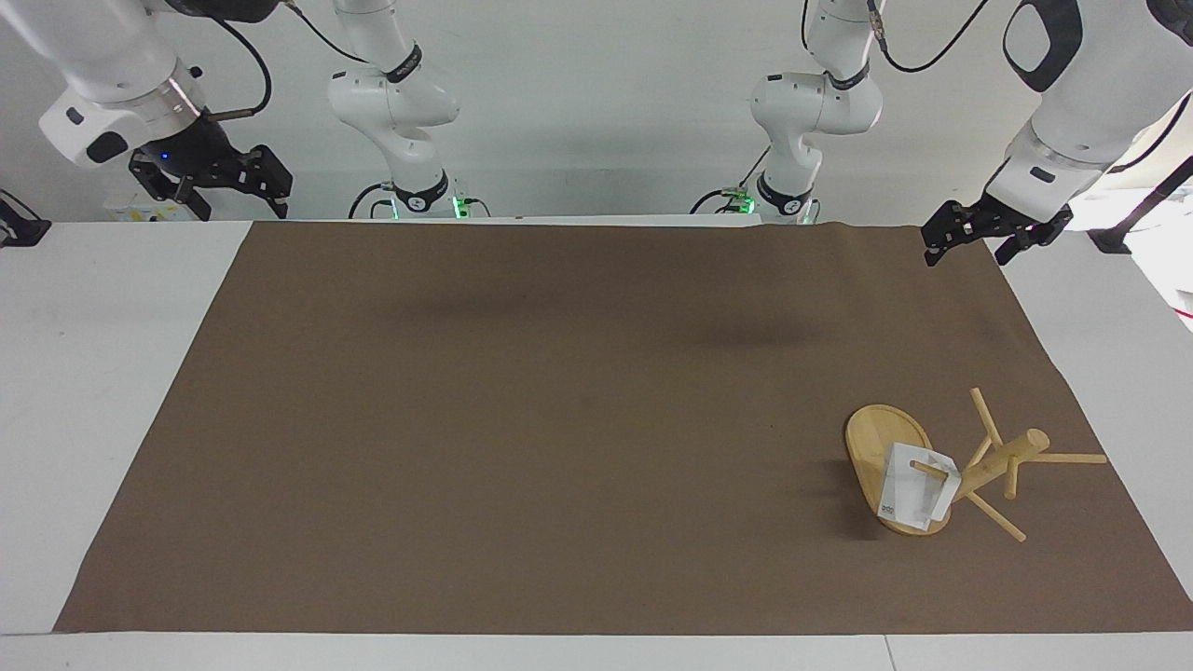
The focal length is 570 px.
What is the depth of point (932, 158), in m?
1.893
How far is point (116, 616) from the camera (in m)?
0.774
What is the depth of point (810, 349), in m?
1.058
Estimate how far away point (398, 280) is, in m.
1.146
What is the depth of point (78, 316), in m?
1.077
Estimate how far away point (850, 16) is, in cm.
96.0
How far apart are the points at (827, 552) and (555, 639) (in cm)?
41.3
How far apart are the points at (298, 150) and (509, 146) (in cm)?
64.8
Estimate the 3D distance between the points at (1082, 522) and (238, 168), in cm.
126.6
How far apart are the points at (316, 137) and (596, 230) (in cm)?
105.7
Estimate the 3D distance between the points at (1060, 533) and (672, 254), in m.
0.797
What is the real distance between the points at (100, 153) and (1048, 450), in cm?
100.0
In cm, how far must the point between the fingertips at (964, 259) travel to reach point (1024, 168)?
20.7
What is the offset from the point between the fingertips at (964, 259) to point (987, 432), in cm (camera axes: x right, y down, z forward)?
-0.7, 21.7, -5.6
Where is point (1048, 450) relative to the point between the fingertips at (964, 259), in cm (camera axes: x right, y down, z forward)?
2.7, 22.8, -10.5
